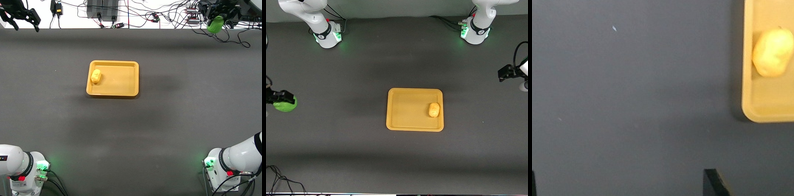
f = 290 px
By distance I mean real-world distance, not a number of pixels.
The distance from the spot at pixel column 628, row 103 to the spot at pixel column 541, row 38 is 21.3 cm.
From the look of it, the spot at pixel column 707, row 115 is 59.1 cm from the camera.
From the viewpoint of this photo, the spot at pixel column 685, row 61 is 55.8 cm away.
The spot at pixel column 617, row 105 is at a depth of 57.6 cm.
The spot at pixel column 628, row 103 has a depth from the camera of 57.6 cm.
